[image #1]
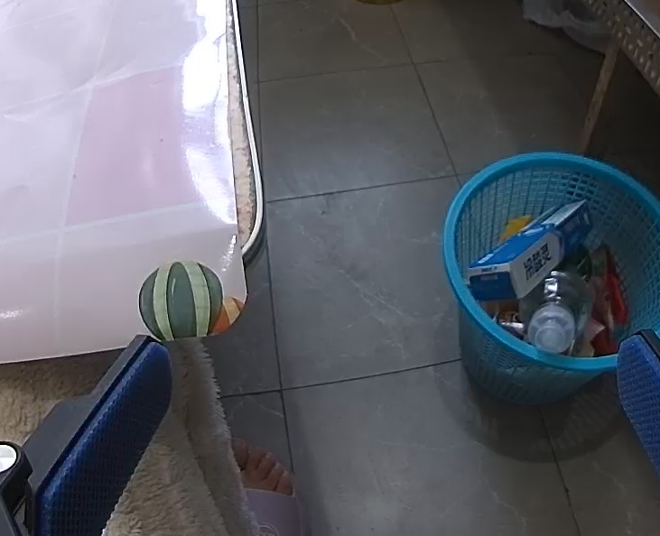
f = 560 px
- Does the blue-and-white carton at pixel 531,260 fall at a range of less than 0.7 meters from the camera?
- Yep.
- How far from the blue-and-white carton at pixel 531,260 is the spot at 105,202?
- From the spot at 105,202 to the blue-and-white carton at pixel 531,260 it is 0.353 meters.
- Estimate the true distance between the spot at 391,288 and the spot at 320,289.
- The direct distance between the spot at 391,288 and the spot at 320,289 works out to 0.091 meters.
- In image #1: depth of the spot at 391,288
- The distance between the lens and the spot at 391,288 is 0.697 meters.
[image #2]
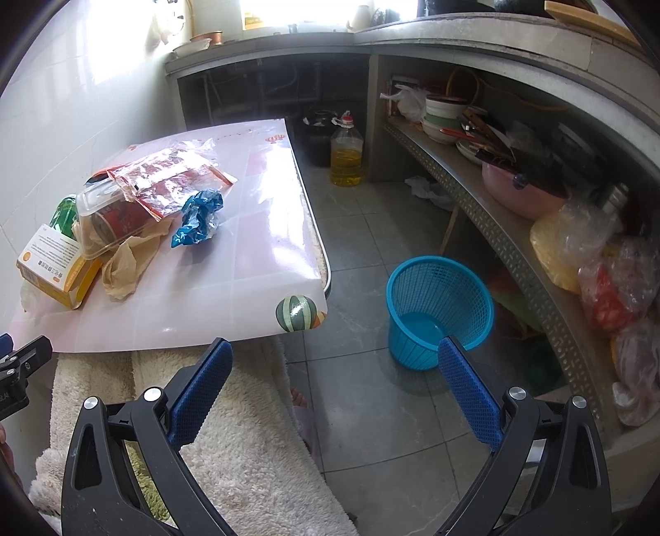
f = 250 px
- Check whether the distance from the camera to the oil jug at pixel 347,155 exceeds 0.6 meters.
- Yep.
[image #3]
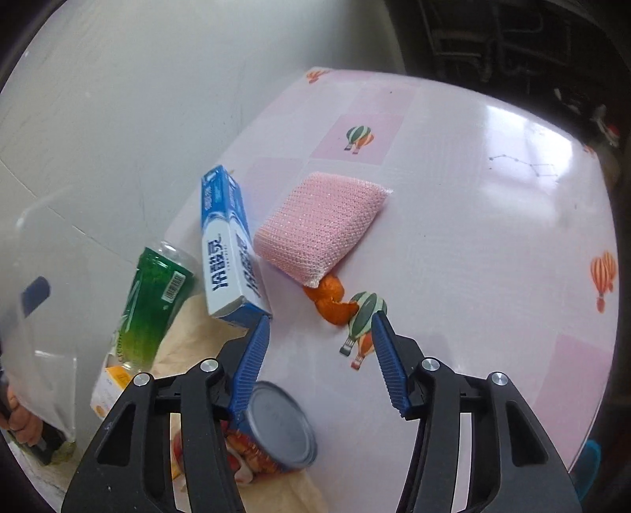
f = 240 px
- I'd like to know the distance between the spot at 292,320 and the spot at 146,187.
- Between the spot at 292,320 and the spot at 146,187, the distance is 0.332 meters.
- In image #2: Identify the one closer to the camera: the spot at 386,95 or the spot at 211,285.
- Out of the spot at 386,95 and the spot at 211,285, closest to the camera is the spot at 211,285.
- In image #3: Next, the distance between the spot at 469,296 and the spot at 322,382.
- The spot at 469,296 and the spot at 322,382 sit about 0.119 meters from each other.
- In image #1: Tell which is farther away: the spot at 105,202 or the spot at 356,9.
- Between the spot at 105,202 and the spot at 356,9, the object deeper in the scene is the spot at 356,9.
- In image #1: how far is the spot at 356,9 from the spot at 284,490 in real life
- The Euclidean distance from the spot at 284,490 to the spot at 356,9 measures 0.929 meters.
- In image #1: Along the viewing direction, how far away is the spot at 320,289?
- The depth at the spot at 320,289 is 0.709 meters.
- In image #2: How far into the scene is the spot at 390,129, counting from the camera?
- The z-distance from the camera to the spot at 390,129 is 0.902 meters.
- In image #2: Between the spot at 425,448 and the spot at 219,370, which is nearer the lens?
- Between the spot at 219,370 and the spot at 425,448, the one more in the foreground is the spot at 219,370.
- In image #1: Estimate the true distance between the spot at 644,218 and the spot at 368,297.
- distance from the spot at 644,218 to the spot at 368,297 is roughly 0.344 meters
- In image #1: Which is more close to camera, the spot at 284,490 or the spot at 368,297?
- Between the spot at 284,490 and the spot at 368,297, the one that comes first in depth is the spot at 284,490.
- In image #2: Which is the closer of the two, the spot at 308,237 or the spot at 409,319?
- Of the two, the spot at 308,237 and the spot at 409,319, the one nearest the camera is the spot at 308,237.
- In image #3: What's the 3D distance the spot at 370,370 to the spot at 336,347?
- Measured point to point, the spot at 370,370 and the spot at 336,347 are 0.030 meters apart.
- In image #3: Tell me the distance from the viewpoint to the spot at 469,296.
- The distance from the camera to the spot at 469,296 is 0.146 meters.
